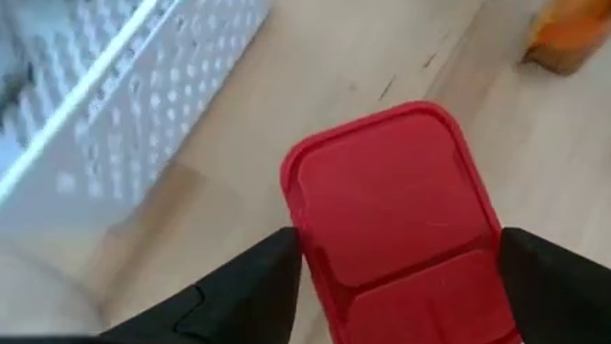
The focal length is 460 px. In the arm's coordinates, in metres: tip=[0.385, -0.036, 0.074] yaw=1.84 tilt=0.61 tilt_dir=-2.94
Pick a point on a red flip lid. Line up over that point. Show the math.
Red flip lid: pixel (401, 246)
Spot straight below the gripper: (403, 251)
Gap right in the picture ≈ -0.001 m
Gap up in the picture ≈ 0.000 m
Picture right, in the arm's axes = (cos(yaw), sin(yaw)) = (cos(1.84), sin(1.84)) = (-0.266, 0.964)
Picture up, in the arm's axes = (-sin(yaw), cos(yaw)) = (-0.964, -0.266)
Move = gap right · picture right + gap up · picture up = -0.001 · (-0.266, 0.964) + 0.000 · (-0.964, -0.266) = (0.000, -0.001) m
Target = tip + move = (0.385, -0.036) + (0.000, -0.001) = (0.385, -0.037) m
Length of the move = √(0.000² + (-0.001)²) = 0.001 m
Lined up to begin with (within 0.02 m)? 0.001 < 0.02, so yes
